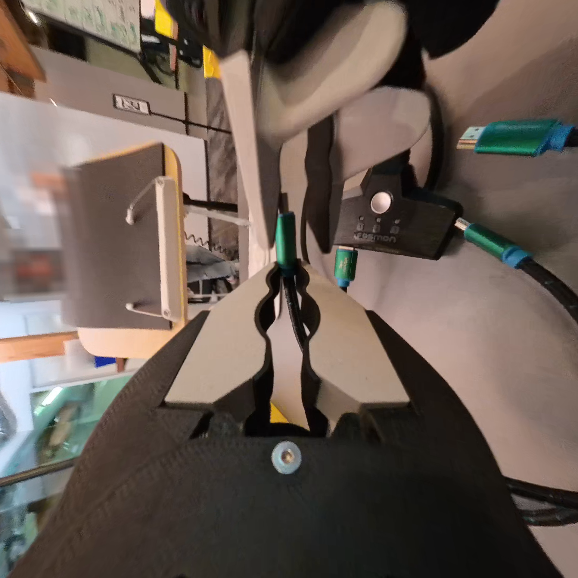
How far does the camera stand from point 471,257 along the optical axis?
0.529 feet

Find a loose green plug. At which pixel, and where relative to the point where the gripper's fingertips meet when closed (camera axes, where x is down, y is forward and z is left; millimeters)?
(516, 137), offset (-62, -27, -116)

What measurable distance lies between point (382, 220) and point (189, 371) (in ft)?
0.542

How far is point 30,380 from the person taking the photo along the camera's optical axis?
304.4 cm

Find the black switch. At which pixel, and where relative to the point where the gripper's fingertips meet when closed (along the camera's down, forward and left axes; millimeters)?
(406,231), offset (-25, 21, -84)

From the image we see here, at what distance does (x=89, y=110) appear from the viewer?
4.727 m

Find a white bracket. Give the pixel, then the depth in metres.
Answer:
(169, 247), 0.356 metres

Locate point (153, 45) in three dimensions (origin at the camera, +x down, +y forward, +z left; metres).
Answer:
(-2.103, 2.091, 1.167)

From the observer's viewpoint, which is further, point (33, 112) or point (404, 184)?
point (33, 112)

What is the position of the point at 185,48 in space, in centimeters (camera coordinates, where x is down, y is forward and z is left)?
(-212.5, 214.4, 91.7)

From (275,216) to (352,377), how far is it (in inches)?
2.68

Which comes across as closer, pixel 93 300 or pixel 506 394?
pixel 506 394

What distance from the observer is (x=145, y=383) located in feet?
0.222

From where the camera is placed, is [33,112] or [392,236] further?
[33,112]

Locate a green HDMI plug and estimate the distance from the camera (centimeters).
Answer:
(285,237), 11.9 centimeters

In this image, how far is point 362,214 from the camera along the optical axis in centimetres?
18.8

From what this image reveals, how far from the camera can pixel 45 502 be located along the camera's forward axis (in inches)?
143.52

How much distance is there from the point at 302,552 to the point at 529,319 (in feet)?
0.550

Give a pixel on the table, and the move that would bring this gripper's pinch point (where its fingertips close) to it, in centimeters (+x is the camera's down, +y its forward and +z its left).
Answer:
[469, 343], offset (5.3, 1.3, -12.2)

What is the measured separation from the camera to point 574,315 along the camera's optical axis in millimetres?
113

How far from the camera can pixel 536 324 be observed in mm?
134

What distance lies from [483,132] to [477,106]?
0.033m
